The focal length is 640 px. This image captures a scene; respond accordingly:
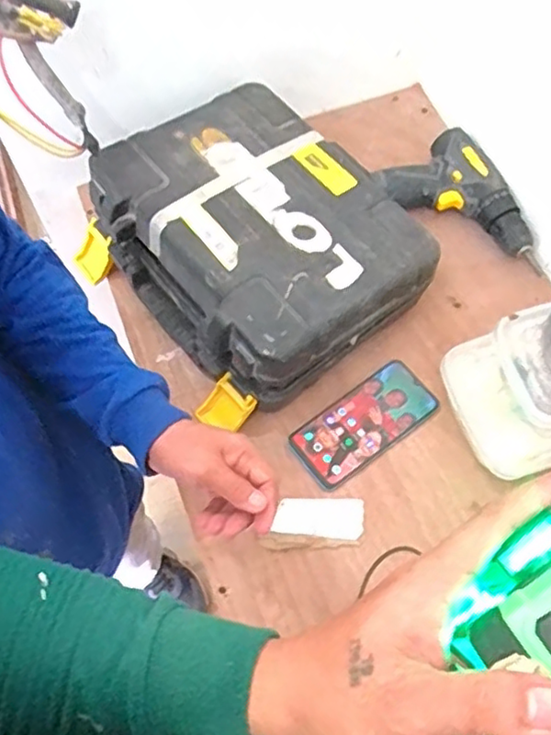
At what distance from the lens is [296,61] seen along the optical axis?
0.77 m

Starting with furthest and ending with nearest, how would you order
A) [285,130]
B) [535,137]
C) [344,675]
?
[535,137] → [285,130] → [344,675]

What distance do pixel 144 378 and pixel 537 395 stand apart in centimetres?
35.0

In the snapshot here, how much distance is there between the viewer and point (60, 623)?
313 mm

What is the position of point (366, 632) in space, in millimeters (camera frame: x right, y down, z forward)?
(38, 110, 264)

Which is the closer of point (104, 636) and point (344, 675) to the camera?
point (344, 675)

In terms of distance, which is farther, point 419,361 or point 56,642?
point 419,361

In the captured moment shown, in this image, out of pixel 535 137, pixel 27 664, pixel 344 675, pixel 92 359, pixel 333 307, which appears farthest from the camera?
pixel 535 137

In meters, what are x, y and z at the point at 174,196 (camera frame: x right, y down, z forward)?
(-0.105, -0.177, 0.665)

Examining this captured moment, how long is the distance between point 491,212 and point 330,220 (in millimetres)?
234

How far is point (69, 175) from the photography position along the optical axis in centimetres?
82.6

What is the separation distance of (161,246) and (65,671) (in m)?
0.45

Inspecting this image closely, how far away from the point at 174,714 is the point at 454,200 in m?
0.68

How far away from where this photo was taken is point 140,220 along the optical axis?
669mm

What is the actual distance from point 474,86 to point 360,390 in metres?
0.50

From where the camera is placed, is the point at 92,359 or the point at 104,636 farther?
the point at 92,359

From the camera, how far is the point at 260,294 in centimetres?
61.5

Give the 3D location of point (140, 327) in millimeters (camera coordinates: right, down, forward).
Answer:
(-159, -47, 747)

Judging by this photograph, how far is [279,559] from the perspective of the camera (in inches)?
25.30

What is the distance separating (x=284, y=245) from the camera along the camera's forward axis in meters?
0.65

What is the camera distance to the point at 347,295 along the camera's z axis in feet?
2.07

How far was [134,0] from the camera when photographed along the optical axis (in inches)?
27.79

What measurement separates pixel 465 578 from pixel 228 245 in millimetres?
444
